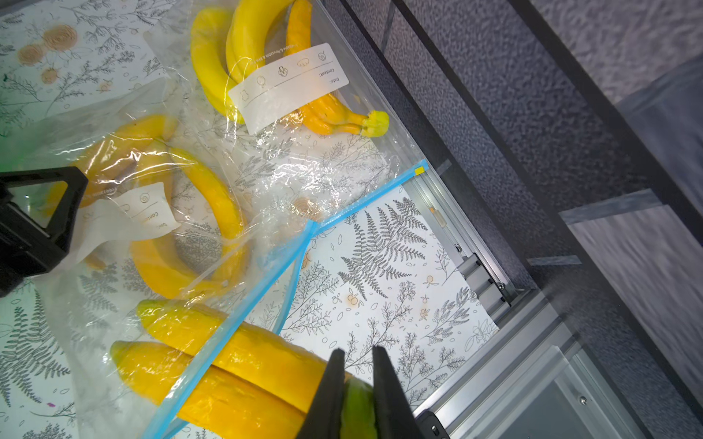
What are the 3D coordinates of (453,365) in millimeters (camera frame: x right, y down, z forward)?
(128, 173, 317)

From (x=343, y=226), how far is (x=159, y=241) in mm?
213

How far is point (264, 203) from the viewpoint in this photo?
325 millimetres

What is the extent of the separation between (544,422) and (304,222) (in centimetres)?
39.6

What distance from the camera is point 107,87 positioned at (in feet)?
1.084

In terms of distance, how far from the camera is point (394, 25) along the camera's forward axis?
32.9 cm

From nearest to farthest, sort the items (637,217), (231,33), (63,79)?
(637,217) < (231,33) < (63,79)

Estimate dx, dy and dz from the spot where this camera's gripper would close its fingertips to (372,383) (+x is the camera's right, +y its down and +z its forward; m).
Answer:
(0.021, 0.133, 0.204)

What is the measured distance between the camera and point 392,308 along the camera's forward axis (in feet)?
1.052

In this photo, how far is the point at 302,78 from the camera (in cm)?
29.3

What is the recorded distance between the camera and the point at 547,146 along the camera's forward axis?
9.34 inches

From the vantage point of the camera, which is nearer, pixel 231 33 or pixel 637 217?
pixel 637 217

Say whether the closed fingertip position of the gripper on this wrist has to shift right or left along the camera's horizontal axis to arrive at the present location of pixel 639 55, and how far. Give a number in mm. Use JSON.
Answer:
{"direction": "right", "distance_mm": 183}

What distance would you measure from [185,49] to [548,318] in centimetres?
62.8

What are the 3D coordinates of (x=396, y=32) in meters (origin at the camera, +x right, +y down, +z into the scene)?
(0.057, -0.236, 0.330)

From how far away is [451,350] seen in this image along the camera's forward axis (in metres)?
0.320

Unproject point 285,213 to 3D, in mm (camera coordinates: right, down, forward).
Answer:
(-91, -10, 326)

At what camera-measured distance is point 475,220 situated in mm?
386

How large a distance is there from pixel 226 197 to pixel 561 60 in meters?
0.355

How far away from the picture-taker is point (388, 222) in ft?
1.121

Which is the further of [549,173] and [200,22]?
[200,22]

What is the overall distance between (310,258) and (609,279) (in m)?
0.327

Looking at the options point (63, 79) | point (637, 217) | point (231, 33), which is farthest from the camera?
point (63, 79)

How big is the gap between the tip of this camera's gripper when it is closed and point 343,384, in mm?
18

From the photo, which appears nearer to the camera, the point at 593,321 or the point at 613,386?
the point at 593,321

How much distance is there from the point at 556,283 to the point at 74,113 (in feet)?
2.159

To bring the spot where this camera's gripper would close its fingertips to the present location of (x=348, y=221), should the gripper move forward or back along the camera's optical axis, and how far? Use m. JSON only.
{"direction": "forward", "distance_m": 0.241}
